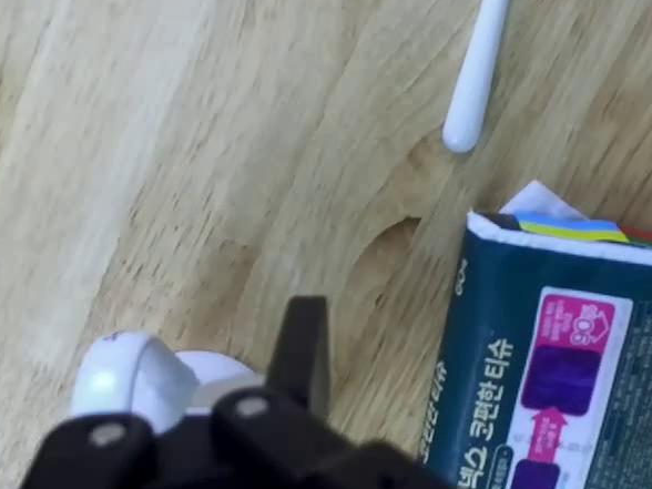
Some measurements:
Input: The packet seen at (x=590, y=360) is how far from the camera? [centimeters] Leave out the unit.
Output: 30
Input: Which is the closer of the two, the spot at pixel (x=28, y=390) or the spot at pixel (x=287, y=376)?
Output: spot at pixel (x=287, y=376)
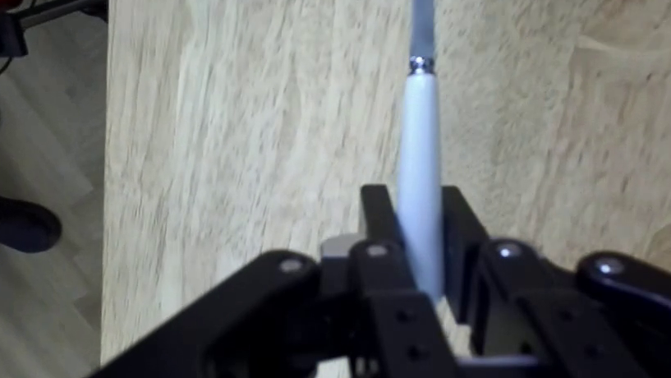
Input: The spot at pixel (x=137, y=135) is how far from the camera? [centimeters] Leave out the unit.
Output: 28
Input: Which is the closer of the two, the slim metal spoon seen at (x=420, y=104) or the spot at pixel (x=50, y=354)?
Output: slim metal spoon seen at (x=420, y=104)
